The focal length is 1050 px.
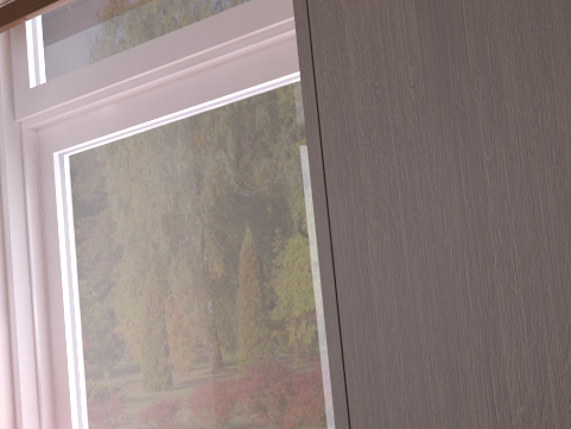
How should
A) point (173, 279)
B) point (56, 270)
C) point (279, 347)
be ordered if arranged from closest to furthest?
point (279, 347) < point (173, 279) < point (56, 270)

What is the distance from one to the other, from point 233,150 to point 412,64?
3.74 feet

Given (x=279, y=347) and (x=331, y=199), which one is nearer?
(x=331, y=199)

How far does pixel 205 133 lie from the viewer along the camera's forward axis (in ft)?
8.50

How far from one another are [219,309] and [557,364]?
133cm

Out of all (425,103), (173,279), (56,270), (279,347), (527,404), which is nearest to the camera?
(527,404)

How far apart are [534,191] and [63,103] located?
1.75 metres

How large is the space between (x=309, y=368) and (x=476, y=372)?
3.41 ft

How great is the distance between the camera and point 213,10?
253 centimetres

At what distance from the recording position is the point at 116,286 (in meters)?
2.73

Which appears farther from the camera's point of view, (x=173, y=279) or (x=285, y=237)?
(x=173, y=279)

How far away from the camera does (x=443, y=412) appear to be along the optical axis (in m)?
1.36

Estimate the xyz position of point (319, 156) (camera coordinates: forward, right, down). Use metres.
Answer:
(1.51, 0.05, -0.08)

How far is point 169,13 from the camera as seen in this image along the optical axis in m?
2.62

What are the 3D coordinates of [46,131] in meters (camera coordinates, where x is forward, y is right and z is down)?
(2.91, -0.66, -0.23)

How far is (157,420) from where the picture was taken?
8.54 feet

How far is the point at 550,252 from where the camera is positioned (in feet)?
4.27

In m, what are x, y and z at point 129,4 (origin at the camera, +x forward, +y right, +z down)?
(2.70, -0.40, -0.53)

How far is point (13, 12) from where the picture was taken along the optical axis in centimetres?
282

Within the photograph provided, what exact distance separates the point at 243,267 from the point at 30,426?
0.77 m

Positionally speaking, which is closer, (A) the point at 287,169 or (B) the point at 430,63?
(B) the point at 430,63

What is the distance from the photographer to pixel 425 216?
1.40 metres

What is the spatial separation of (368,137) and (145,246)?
1313 millimetres
